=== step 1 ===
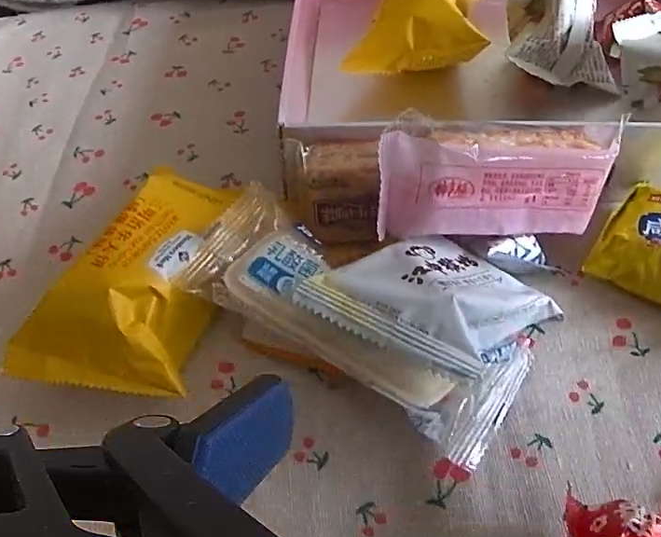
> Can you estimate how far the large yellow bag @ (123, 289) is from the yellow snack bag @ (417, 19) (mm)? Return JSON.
{"result_mm": 196}
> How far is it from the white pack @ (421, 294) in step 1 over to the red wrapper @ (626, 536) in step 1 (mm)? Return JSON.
{"result_mm": 93}
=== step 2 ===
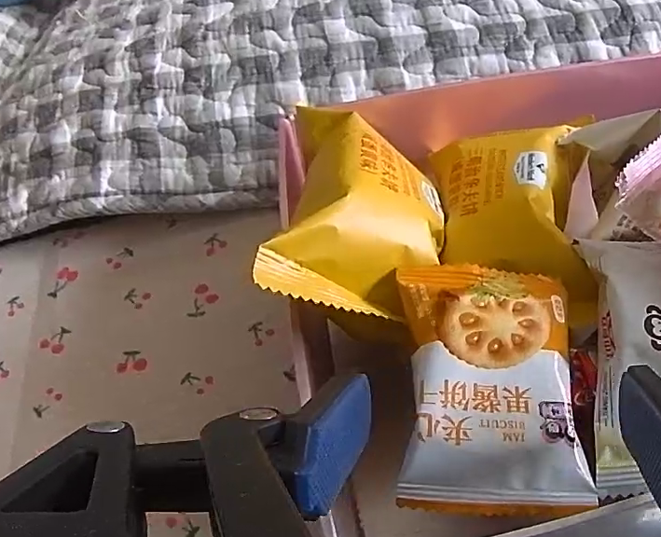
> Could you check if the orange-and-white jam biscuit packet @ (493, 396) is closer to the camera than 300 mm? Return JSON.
{"result": true}
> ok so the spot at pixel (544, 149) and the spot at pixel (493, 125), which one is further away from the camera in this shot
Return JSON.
{"result": "spot at pixel (493, 125)"}
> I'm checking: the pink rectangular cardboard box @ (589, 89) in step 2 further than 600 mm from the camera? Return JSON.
{"result": false}
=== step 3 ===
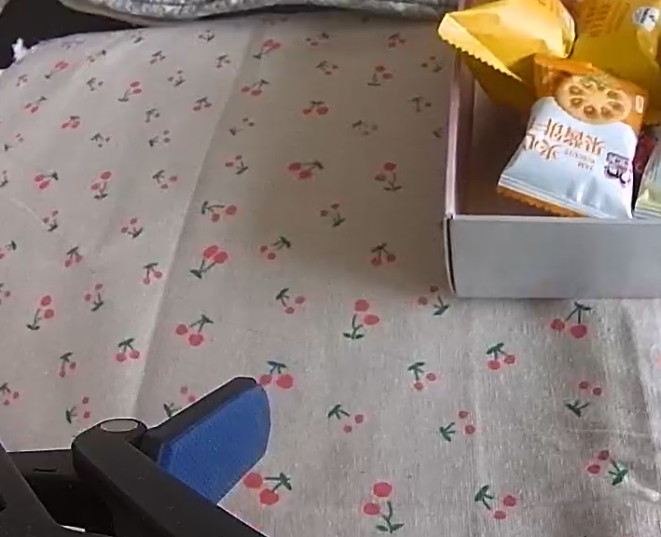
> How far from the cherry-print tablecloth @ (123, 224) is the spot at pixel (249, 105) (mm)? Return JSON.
{"result_mm": 97}
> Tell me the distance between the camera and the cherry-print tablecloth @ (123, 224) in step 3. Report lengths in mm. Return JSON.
{"result_mm": 330}
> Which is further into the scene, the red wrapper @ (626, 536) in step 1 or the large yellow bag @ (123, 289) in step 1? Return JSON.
{"result": "large yellow bag"}
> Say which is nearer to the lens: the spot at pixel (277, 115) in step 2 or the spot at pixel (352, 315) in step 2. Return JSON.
{"result": "spot at pixel (352, 315) in step 2"}
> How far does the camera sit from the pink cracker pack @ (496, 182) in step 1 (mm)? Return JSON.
{"result_mm": 236}
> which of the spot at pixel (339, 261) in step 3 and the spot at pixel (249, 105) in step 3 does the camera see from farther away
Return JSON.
{"result": "spot at pixel (249, 105) in step 3"}
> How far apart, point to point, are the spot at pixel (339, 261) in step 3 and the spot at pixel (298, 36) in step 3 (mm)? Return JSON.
{"result_mm": 175}
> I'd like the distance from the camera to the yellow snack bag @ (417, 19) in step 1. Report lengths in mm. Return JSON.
{"result_mm": 327}
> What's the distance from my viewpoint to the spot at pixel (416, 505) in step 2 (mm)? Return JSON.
{"result_mm": 159}
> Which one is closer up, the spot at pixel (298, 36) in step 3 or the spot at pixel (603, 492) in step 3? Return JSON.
{"result": "spot at pixel (603, 492) in step 3"}
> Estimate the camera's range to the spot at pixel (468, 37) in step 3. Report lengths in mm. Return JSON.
{"result_mm": 257}
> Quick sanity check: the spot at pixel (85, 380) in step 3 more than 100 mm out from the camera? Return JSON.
{"result": true}
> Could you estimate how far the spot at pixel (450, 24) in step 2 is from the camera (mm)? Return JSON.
{"result_mm": 325}
